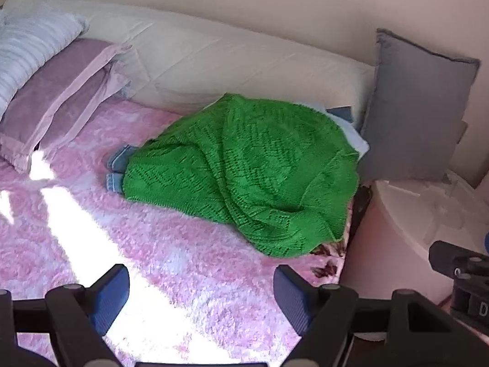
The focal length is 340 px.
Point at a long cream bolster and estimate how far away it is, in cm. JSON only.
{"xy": [231, 56], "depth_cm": 89.1}
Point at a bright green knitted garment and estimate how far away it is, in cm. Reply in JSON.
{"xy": [245, 171], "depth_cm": 68.9}
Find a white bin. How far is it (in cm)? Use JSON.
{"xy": [433, 226], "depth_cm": 74.5}
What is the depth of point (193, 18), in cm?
94.0
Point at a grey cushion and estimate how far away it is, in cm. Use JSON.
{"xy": [419, 102], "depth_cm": 73.3}
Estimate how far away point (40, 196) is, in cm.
74.5
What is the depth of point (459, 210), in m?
0.789
